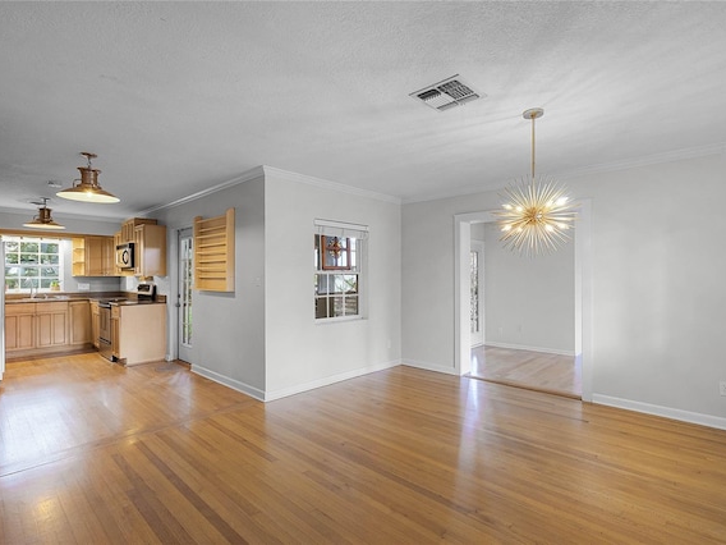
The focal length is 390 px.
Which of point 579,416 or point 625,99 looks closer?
point 625,99

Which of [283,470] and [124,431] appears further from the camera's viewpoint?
[124,431]

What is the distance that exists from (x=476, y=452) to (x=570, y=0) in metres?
2.86

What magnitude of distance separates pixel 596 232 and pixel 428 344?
2.63 meters

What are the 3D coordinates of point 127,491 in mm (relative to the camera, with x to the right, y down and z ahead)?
(-1480, 1379, 2474)

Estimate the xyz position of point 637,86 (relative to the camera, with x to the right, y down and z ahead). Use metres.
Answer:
(1.66, -1.12, 2.29)

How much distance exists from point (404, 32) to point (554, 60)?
0.85m

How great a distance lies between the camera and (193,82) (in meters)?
2.29

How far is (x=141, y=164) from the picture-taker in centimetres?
395

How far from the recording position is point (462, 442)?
3.14 m

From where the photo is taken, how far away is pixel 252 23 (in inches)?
69.3

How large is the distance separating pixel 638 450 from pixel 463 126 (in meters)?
2.84

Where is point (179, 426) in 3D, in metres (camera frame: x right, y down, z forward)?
(-1.65, 1.39, 3.54)

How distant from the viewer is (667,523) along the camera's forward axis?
206 cm

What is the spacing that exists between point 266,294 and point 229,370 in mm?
1251

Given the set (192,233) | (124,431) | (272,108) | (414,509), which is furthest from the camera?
(192,233)

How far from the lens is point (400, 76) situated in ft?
7.24

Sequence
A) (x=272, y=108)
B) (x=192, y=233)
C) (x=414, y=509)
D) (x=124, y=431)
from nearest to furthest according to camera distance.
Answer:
(x=414, y=509)
(x=272, y=108)
(x=124, y=431)
(x=192, y=233)

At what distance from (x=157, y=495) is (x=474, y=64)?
10.3 ft

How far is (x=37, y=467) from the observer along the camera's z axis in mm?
2815

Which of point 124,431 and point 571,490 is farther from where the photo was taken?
point 124,431

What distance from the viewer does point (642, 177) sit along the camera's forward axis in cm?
376

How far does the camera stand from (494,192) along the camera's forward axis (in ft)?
15.9
